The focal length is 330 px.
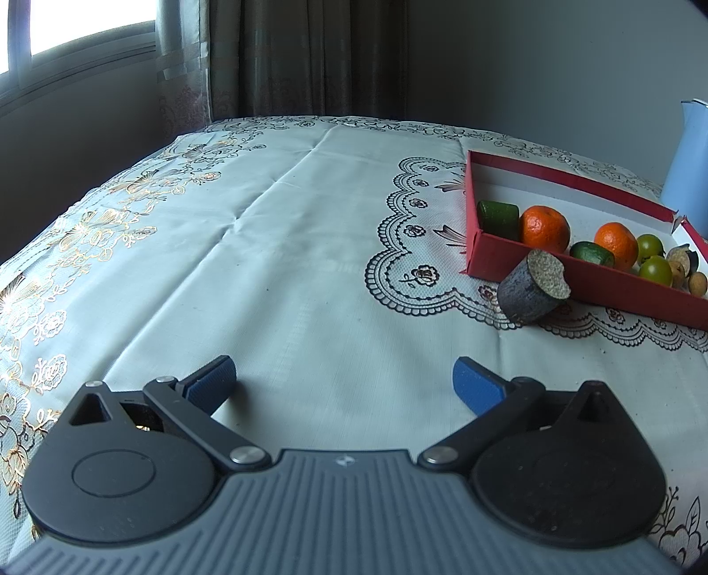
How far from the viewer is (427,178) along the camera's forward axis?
34.2 cm

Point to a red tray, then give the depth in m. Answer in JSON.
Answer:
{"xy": [620, 288], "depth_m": 0.166}

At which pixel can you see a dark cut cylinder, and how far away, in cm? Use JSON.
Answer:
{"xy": [533, 288], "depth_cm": 15.7}

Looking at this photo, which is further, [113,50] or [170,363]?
[113,50]

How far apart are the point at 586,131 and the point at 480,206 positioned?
41.57 inches

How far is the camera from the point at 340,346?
166mm

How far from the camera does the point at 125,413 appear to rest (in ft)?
0.228

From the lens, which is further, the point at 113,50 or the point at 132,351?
the point at 113,50

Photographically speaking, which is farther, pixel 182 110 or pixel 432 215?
pixel 182 110

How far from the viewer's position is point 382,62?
1.019 meters

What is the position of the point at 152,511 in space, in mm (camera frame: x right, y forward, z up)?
(-33, 39, -40)

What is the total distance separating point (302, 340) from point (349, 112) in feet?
3.072

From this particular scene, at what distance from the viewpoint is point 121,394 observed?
0.273 feet

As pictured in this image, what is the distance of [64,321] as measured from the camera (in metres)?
0.168

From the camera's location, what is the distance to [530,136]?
3.173 feet

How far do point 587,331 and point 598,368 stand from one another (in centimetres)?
3.0

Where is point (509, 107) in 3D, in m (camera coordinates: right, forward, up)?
(0.582, 0.952, 0.619)

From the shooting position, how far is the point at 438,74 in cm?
103.4

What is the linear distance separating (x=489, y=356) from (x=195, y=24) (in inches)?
30.72
